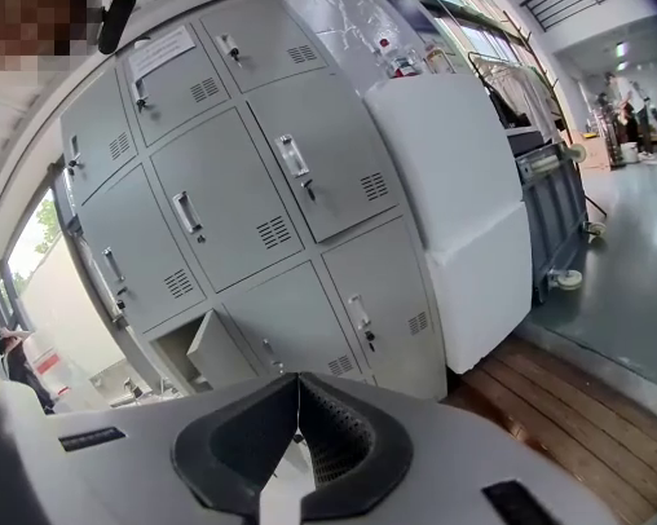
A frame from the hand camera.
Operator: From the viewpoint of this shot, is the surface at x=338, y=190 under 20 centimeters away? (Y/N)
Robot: N
